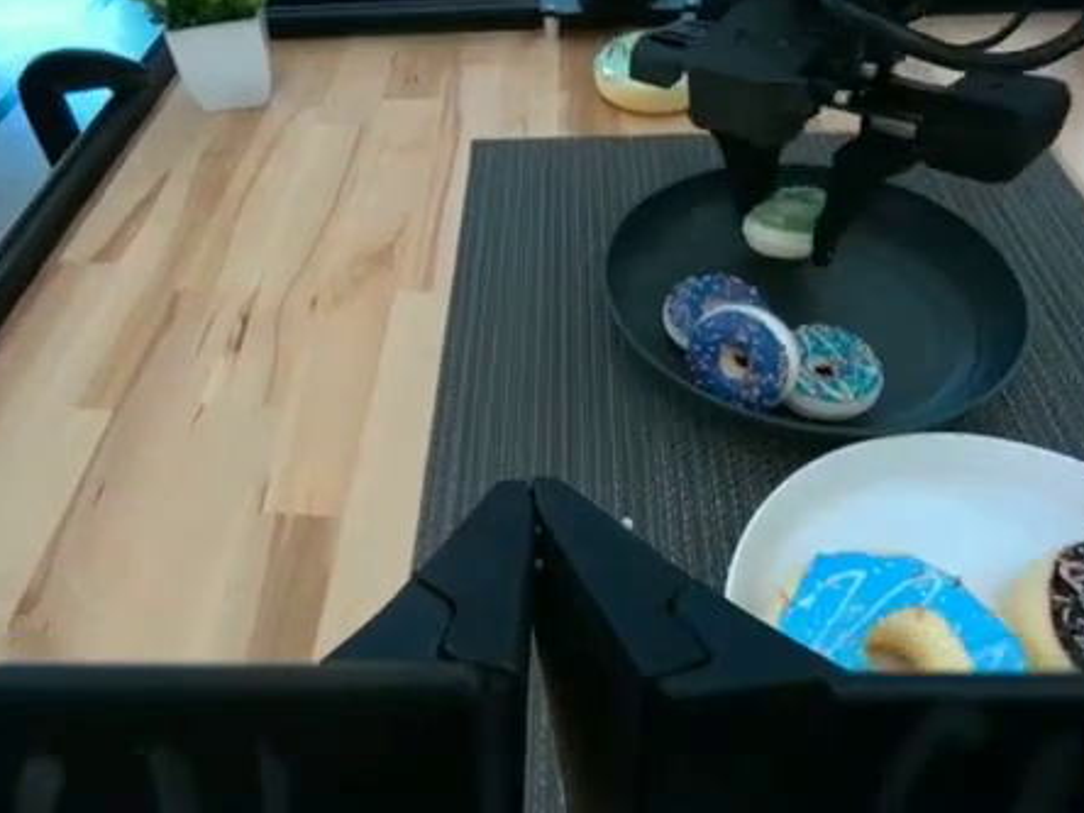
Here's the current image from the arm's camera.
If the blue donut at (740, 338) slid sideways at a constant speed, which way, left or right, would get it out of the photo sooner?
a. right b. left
a
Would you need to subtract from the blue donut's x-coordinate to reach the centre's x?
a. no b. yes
b
